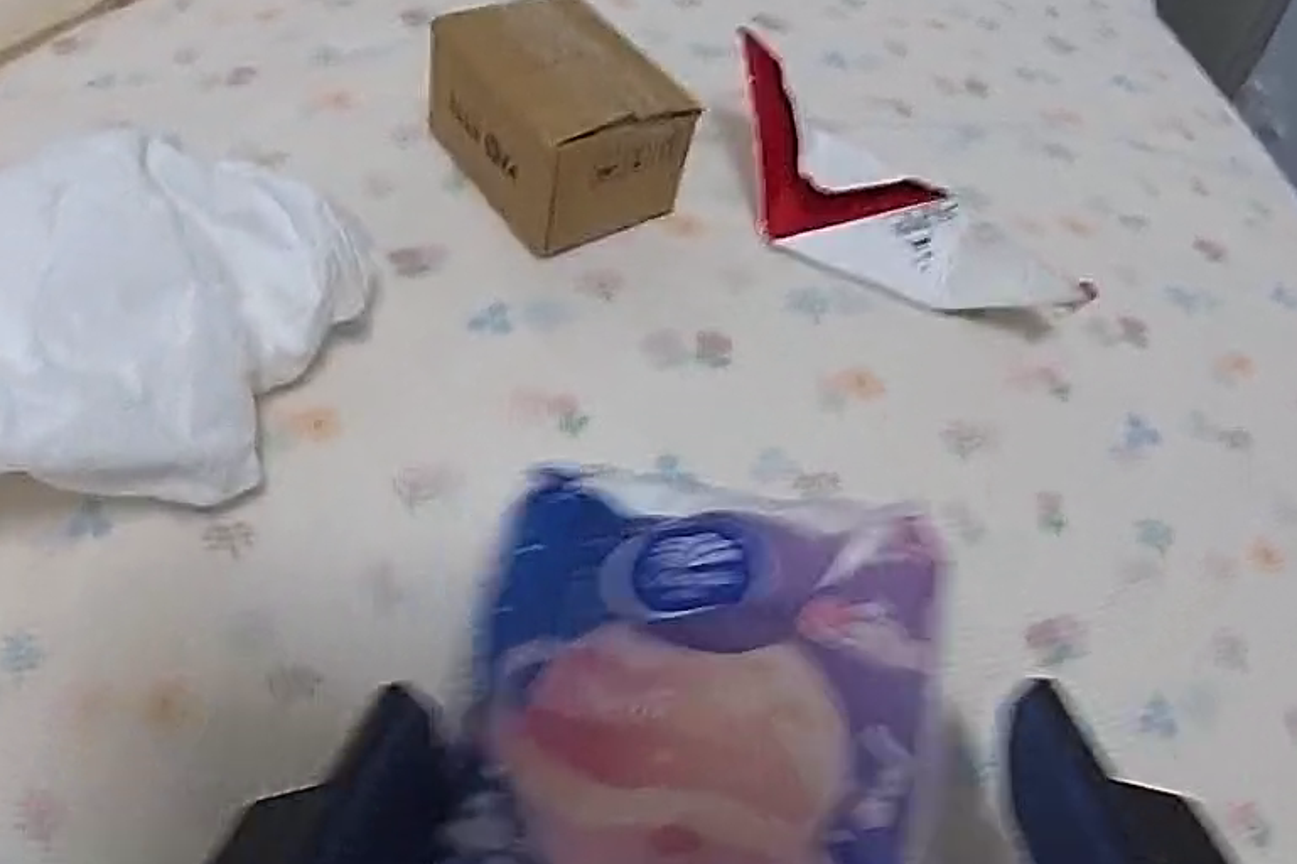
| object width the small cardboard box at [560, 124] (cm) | 4 |
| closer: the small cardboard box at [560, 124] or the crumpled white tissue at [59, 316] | crumpled white tissue |
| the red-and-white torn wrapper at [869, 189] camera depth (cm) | 20 |
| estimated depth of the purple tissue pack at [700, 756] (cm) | 10 |
